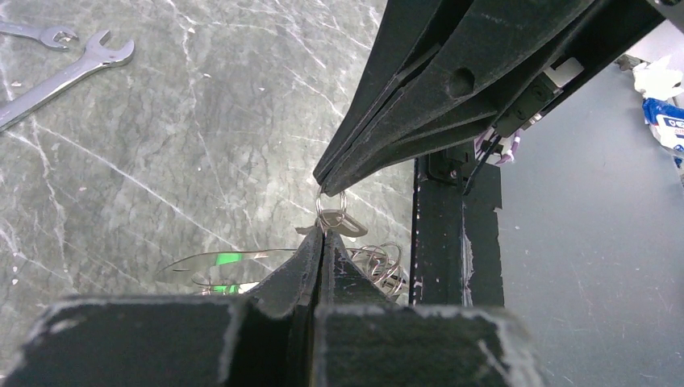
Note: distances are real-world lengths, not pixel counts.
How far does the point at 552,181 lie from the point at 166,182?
0.518m

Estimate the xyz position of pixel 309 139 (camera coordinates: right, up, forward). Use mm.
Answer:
(-39, 69, 428)

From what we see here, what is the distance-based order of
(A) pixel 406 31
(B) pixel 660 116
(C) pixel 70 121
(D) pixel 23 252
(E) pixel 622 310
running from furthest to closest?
1. (B) pixel 660 116
2. (E) pixel 622 310
3. (C) pixel 70 121
4. (D) pixel 23 252
5. (A) pixel 406 31

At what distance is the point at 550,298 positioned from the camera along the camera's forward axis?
0.427 metres

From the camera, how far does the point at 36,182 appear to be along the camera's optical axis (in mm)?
325

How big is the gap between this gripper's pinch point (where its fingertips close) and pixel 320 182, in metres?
0.024

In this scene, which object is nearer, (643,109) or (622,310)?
(622,310)

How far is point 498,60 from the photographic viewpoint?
90 millimetres

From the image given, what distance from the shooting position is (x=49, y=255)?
0.305 meters

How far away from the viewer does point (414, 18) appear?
0.338 ft

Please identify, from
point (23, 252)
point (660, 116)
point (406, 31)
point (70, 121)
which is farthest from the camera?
point (660, 116)

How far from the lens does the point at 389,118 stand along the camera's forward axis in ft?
0.401

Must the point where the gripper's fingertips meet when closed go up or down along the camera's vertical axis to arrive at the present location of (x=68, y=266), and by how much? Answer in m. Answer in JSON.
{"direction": "down", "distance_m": 0.045}

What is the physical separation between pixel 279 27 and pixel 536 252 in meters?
0.465

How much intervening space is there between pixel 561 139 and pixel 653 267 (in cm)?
22.6

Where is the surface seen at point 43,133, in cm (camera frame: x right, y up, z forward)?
(-29.8, 6.2, 34.5)

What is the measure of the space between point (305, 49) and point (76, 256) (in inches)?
14.38

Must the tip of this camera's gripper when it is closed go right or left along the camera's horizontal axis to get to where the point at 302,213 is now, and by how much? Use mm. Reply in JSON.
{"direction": "left", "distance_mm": 37}

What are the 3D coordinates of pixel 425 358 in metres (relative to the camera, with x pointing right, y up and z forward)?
(0.008, -0.014, 0.031)

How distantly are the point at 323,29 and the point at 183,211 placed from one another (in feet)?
1.098

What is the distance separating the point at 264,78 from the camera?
446 mm

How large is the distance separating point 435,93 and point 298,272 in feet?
0.223

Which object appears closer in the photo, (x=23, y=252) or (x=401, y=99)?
(x=401, y=99)

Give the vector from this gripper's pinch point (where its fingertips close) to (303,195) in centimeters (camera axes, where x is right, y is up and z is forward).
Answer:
(-3.6, 1.8, 24.6)

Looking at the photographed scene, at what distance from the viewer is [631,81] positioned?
2.265 ft

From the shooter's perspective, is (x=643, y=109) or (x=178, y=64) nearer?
(x=178, y=64)

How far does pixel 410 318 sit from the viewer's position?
0.033 m
